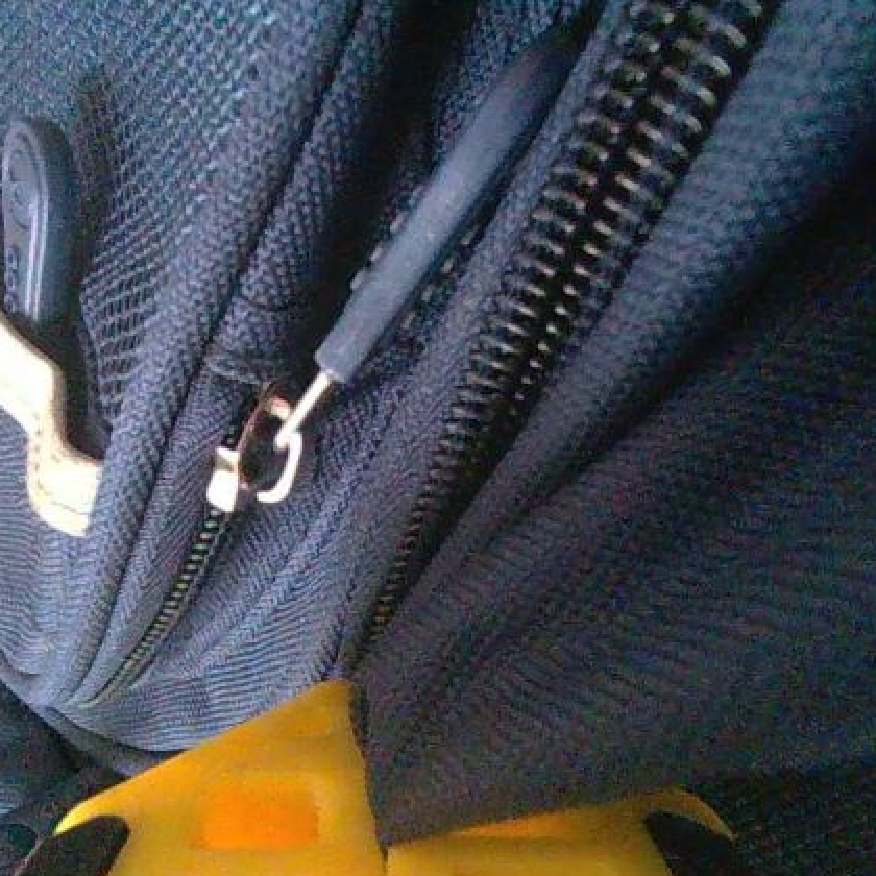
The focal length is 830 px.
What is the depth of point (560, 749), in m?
0.058
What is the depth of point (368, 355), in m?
0.076
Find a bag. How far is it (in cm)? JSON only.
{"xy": [643, 499], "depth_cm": 6.4}
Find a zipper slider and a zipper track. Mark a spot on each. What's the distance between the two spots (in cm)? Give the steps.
Zipper slider: pixel (472, 172), depth ≈ 6.7 cm
Zipper track: pixel (699, 11), depth ≈ 5.5 cm
Offset in the image plane ≈ 1.6 cm
Depth offset = 6.7 − 5.5 = 1.2 cm
Total distance = √(offset in the image plane² + depth offset²) = √(1.6² + 1.2²) = 2.0 cm
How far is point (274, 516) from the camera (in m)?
0.093
